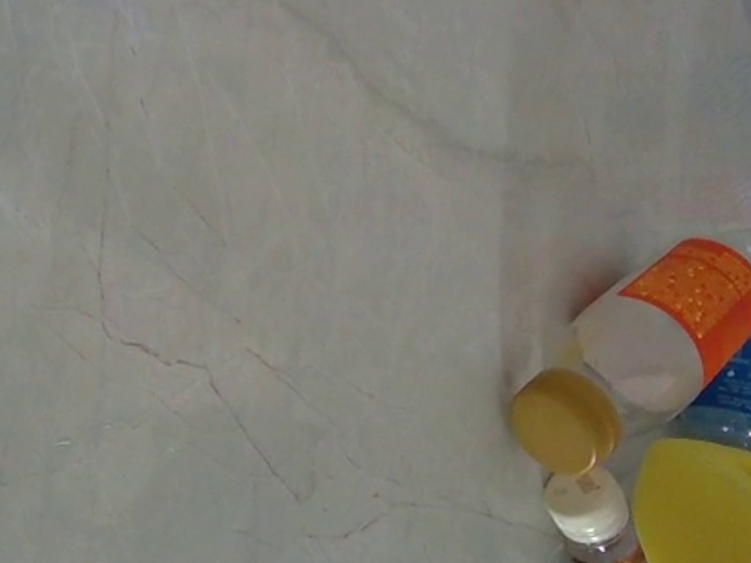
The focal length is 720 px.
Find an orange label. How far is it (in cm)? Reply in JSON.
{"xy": [704, 284], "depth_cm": 33.0}
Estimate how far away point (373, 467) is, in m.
0.253
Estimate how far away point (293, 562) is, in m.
0.227
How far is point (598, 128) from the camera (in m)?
0.376
